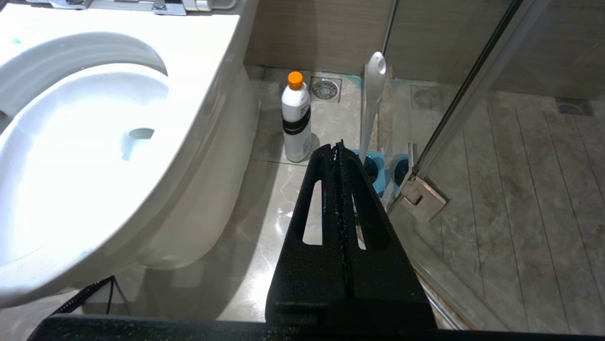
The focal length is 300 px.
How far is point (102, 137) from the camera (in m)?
0.583
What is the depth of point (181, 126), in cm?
39.8
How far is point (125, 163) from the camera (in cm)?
59.4
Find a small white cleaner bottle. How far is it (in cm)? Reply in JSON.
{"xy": [295, 96], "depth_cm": 64.1}
